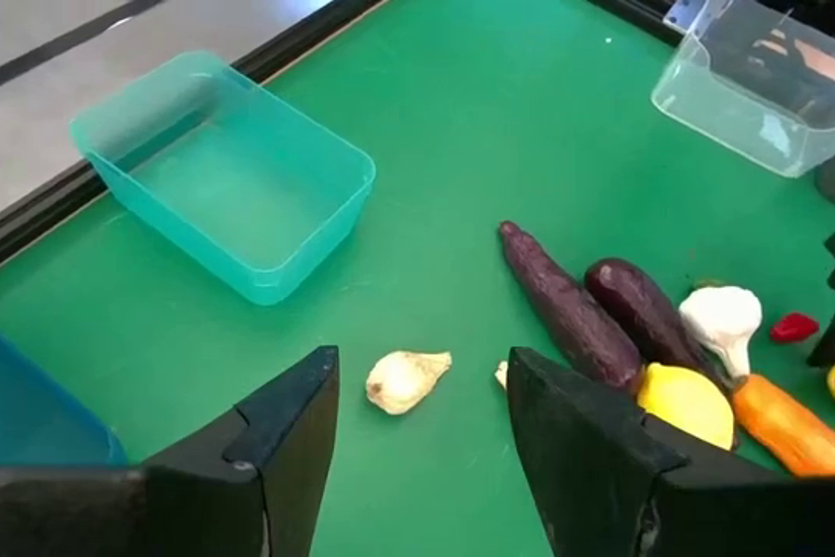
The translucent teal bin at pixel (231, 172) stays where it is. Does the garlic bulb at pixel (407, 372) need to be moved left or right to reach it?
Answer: left
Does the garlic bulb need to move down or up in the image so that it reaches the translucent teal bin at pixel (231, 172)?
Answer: up
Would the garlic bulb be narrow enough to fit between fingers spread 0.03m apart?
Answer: no
